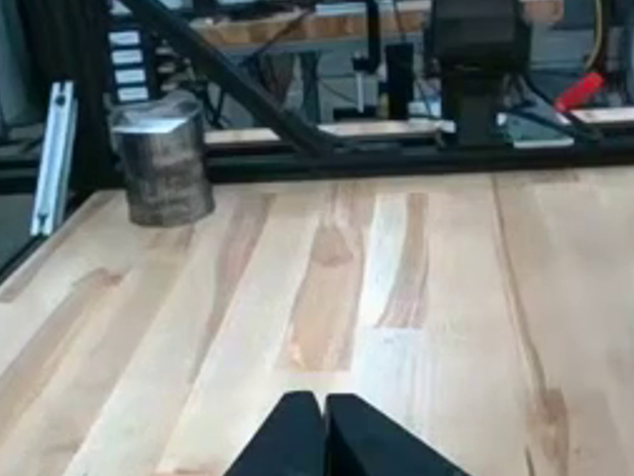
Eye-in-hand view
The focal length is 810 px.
**Question:** Is the separation between point x=58, y=56 and the camera under 100 centimeters?
A. Yes
B. No
**Answer:** A.

**Question:** I'd like the distance from the camera to point x=504, y=63.
A. 134.5 centimeters
B. 71.9 centimeters
C. 251.3 centimeters
D. 38.5 centimeters
**Answer:** B.

**Question:** Say the depth of point x=572, y=346.
A. 46.6 centimeters
B. 24.0 centimeters
**Answer:** A.

**Question:** please estimate depth for point x=477, y=334
A. 48.5 centimeters
B. 98.3 centimeters
**Answer:** A.

**Question:** Point x=294, y=374 — depth?
A. 17.1 centimeters
B. 45.8 centimeters
C. 28.0 centimeters
D. 75.1 centimeters
**Answer:** B.

**Question:** Find the depth of point x=349, y=154.
A. 130.1 centimeters
B. 44.5 centimeters
C. 222.5 centimeters
D. 76.1 centimeters
**Answer:** D.

